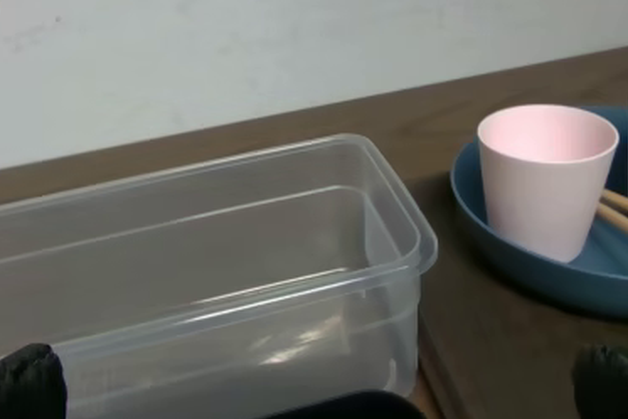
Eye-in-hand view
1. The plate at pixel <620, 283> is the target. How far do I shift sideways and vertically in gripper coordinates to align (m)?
Right 0.153 m; down 0.095 m
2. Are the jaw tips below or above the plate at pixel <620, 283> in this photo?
Below
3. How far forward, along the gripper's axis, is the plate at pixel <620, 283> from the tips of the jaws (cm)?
15.0 cm
